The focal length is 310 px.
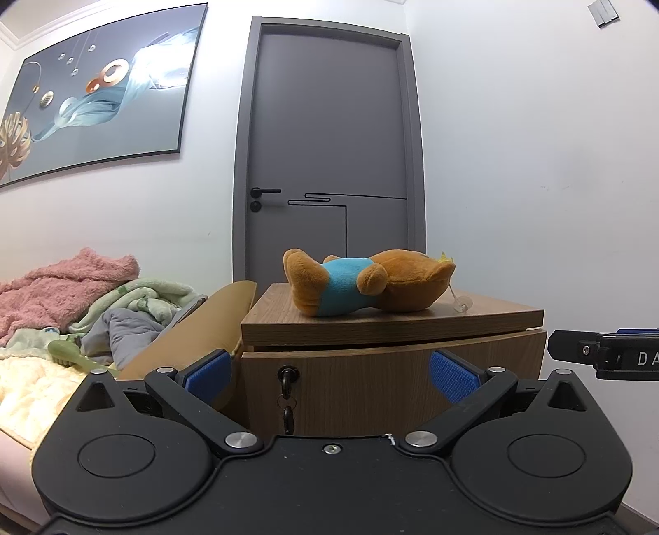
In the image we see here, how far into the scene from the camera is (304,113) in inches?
54.94

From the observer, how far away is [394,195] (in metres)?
1.531

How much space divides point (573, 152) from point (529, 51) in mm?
397

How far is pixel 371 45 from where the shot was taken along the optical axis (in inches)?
56.23

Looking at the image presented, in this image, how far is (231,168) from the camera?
1.296 meters

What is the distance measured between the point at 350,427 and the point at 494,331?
0.705 ft

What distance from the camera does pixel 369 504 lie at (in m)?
0.042

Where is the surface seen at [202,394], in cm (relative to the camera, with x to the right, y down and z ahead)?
(-5.2, 4.7, 10.8)

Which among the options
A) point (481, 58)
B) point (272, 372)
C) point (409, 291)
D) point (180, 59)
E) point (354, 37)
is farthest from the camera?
point (354, 37)

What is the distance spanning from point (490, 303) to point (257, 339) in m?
0.337

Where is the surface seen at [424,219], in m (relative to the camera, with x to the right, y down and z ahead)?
(0.458, -0.283, 1.497)

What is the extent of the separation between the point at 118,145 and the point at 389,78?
149.3 cm

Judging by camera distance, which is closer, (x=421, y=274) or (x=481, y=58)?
(x=421, y=274)

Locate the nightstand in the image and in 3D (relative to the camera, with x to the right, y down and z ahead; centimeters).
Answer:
[391,325], at (6.4, 5.5, 33.4)

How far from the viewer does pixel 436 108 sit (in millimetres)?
1279

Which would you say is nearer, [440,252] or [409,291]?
[409,291]

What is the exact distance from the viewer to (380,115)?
58.34 inches

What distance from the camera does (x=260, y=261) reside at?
55.42 inches
